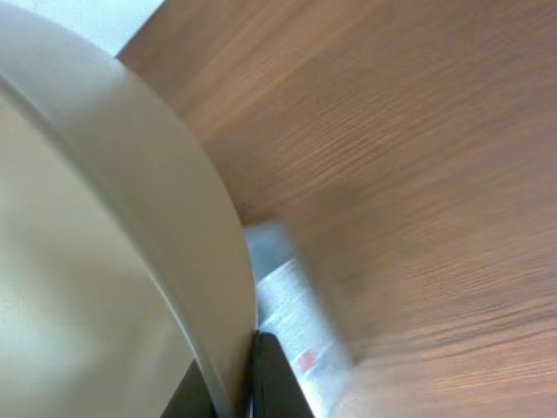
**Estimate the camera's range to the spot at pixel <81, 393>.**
Around 13.8 cm

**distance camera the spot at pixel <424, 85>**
Around 33.8 cm

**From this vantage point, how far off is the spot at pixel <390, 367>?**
Around 39.4 cm

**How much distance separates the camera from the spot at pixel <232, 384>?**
Around 7.3 cm

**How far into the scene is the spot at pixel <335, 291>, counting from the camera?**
Around 40.6 cm

